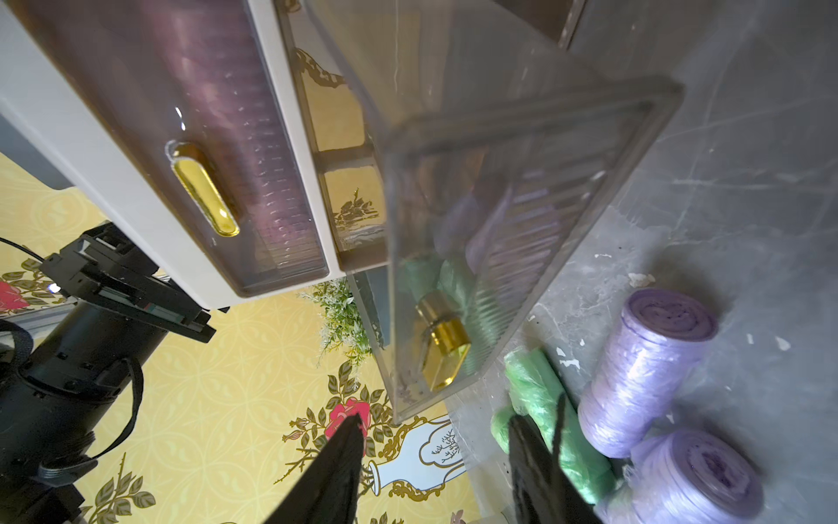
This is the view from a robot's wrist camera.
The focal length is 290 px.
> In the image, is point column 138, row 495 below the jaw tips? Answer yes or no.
Yes.
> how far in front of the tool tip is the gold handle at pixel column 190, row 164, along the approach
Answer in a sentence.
Measured along the approach axis, the fingertips are short of the gold handle at pixel column 190, row 164 by 8.0 centimetres.
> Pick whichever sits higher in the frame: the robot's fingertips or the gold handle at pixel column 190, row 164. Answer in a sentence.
In the frame, the gold handle at pixel column 190, row 164 appears higher than the robot's fingertips.
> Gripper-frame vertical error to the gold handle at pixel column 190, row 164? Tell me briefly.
Shift 6.5 centimetres up.
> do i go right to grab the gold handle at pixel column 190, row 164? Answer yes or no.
no
